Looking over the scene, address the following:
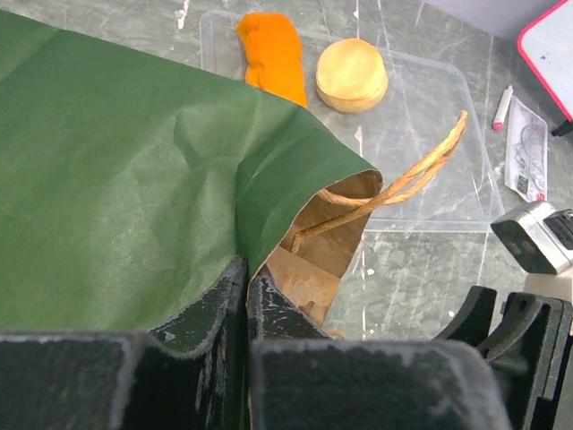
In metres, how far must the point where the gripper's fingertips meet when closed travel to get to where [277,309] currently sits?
0.057

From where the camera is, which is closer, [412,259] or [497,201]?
[412,259]

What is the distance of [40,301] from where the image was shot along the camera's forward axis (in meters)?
0.204

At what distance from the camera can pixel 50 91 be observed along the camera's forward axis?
0.241 meters

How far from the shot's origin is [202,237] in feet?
0.668

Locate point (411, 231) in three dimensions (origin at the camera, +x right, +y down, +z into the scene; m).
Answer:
(0.143, 0.019, 0.452)

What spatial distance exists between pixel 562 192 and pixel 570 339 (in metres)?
0.507

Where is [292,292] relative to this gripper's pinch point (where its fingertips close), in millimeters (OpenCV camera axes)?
(17, 18, 33)

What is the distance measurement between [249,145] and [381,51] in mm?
402

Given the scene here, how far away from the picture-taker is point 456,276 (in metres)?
0.460

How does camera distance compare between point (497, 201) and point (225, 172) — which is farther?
point (497, 201)

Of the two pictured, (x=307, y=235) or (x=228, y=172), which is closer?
(x=307, y=235)

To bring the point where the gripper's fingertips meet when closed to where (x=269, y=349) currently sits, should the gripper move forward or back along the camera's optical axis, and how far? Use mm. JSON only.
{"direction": "back", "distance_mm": 115}

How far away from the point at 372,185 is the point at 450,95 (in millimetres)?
474

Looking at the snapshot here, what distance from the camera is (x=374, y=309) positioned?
39.7 cm

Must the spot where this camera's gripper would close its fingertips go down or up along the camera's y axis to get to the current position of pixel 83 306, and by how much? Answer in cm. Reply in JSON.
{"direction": "down", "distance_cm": 3.2}

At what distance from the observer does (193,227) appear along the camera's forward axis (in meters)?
0.206

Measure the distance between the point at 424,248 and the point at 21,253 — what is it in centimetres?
39.4

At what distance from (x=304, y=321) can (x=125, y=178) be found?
16.6 cm

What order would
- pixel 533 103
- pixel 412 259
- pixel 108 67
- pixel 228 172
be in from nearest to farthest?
pixel 228 172 < pixel 108 67 < pixel 412 259 < pixel 533 103

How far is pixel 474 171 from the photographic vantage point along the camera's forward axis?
0.535 m

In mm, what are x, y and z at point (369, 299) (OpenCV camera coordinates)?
(84, 86, 398)

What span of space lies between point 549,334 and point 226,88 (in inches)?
8.33

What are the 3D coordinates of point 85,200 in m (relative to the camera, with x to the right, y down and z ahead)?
(-0.116, -0.008, 0.215)

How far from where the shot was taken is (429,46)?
584mm

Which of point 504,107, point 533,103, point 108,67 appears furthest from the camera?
point 533,103

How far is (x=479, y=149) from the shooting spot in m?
0.556
